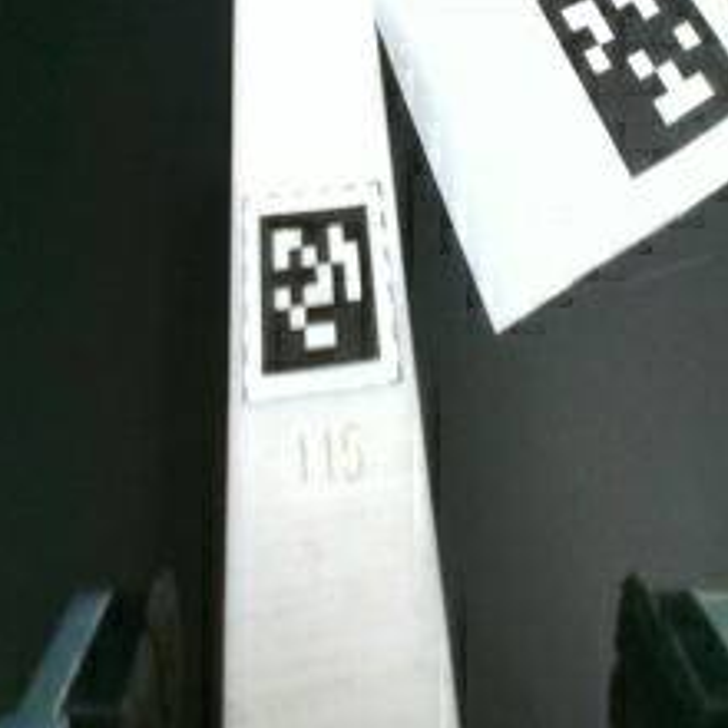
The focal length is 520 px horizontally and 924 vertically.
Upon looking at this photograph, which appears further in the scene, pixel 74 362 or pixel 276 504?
pixel 74 362

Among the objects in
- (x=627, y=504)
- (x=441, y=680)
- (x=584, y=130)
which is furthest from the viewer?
(x=584, y=130)

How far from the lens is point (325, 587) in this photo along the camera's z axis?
0.244 feet

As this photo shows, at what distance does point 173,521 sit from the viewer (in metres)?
0.109

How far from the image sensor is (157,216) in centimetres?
13.5

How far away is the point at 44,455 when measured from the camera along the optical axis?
11.3 centimetres

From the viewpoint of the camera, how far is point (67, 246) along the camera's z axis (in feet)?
0.428

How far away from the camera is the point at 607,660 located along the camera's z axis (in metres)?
0.104

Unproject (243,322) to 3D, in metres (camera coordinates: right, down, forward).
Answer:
(-0.020, -0.004, 0.088)

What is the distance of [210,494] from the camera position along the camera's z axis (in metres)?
0.111

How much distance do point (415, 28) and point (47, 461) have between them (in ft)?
0.395

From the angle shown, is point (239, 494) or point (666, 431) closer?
point (239, 494)

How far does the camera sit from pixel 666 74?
0.526 feet

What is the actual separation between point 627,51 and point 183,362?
14.2 centimetres

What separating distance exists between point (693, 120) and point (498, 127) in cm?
5.9

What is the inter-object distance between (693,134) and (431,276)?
0.085m

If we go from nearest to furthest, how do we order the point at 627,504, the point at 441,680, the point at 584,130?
1. the point at 441,680
2. the point at 627,504
3. the point at 584,130

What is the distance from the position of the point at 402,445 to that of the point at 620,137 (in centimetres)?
10.6

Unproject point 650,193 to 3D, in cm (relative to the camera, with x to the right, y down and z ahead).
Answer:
(7.9, -2.6, 14.4)

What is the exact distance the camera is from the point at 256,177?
99 millimetres

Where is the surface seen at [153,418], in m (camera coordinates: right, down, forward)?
(-0.047, 0.007, 0.117)

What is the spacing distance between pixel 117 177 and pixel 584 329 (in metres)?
0.122

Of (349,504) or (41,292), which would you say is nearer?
(349,504)
